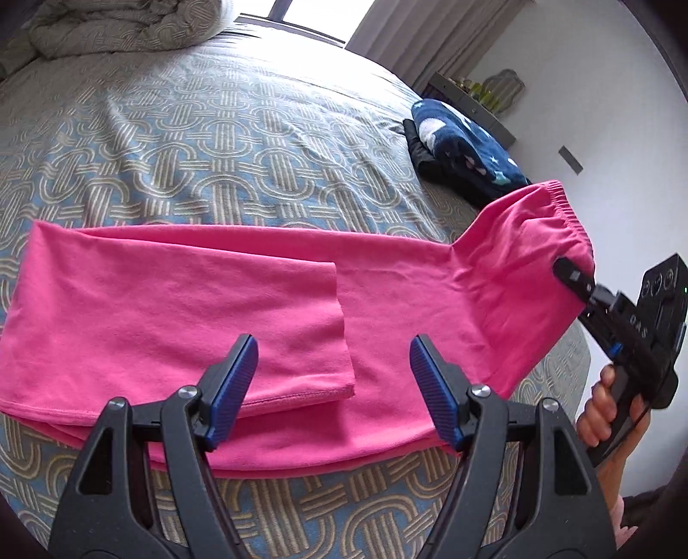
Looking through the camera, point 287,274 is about one hundred eighty-two millimetres away.
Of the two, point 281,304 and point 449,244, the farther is point 449,244.
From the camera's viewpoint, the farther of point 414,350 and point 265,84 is point 265,84.
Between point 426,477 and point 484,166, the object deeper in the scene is point 484,166.
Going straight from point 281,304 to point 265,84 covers four hundred thirty-six millimetres.
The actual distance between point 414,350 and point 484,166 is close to four hundred twenty-five millimetres.
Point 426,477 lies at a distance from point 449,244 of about two hundred fifty-seven millimetres.
